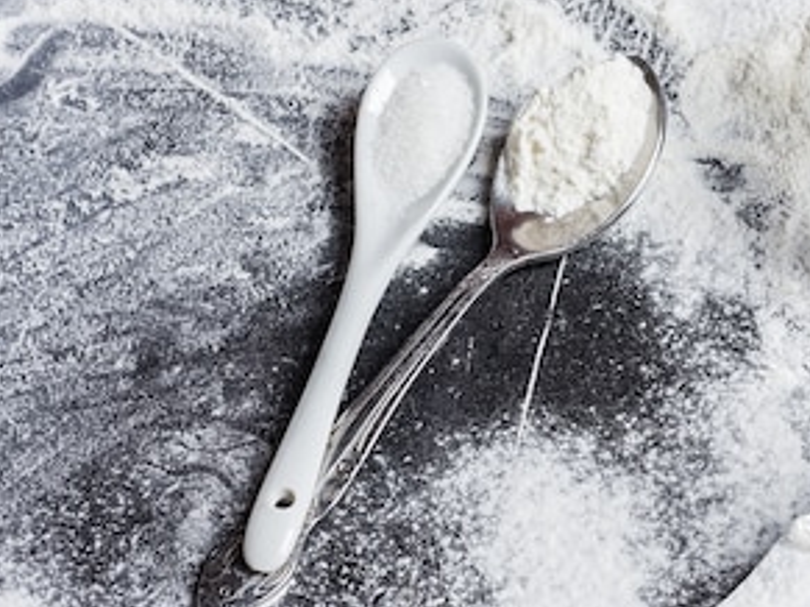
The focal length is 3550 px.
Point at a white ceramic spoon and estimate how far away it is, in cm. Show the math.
Position in the image: (388, 224)
Edge pixels: (260, 569), (449, 45)
Size in pixels = √((449 - 260)² + (569 - 45)²) = 557 px
Real size ≈ 10.5 cm
Distance = focal length × real size / size in pixels = 3550 × 10.5 / 557 = 66.9 cm
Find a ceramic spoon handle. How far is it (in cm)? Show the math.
Position in the image: (313, 419)
Edge pixels: (257, 572), (374, 249)
Size in pixels = √((374 - 257)² + (572 - 249)²) = 344 px
Real size ≈ 6.1 cm
Distance = focal length × real size / size in pixels = 3550 × 6.1 / 344 = 63.0 cm
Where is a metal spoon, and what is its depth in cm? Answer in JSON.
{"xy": [418, 352], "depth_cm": 64.8}
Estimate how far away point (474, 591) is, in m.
0.624
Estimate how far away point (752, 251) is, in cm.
65.8
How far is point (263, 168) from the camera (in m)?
0.679
